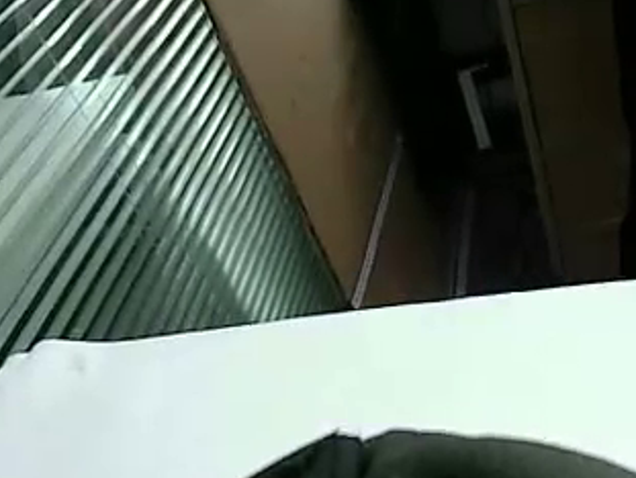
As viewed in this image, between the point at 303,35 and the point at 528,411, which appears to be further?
the point at 303,35

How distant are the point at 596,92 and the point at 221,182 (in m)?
0.563

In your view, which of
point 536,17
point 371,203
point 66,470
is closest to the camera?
point 66,470

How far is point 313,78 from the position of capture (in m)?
1.524

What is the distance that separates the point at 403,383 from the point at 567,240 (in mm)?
975

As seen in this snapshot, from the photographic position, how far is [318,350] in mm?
654

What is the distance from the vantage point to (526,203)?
6.513 feet

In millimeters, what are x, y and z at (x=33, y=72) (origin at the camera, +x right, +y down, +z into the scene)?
(-273, -160, 946)

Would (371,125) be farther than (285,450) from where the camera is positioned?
Yes

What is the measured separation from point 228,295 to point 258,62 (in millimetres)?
358

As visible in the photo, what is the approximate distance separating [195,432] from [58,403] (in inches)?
5.28

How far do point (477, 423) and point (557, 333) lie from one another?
87mm

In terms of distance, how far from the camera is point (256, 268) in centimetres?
128.3

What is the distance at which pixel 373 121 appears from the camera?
172.8 cm

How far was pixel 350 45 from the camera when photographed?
1677 millimetres

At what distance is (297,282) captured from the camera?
1389 mm

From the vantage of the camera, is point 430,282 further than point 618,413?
Yes

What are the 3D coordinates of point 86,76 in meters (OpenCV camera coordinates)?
(-0.240, -0.169, 1.019)

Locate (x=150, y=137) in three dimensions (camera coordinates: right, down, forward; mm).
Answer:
(-192, -115, 1104)

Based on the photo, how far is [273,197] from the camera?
135.5cm

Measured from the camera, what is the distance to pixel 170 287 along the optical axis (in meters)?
1.088

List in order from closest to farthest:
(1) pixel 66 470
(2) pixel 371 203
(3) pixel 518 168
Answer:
(1) pixel 66 470, (2) pixel 371 203, (3) pixel 518 168

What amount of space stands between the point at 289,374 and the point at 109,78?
0.528 metres
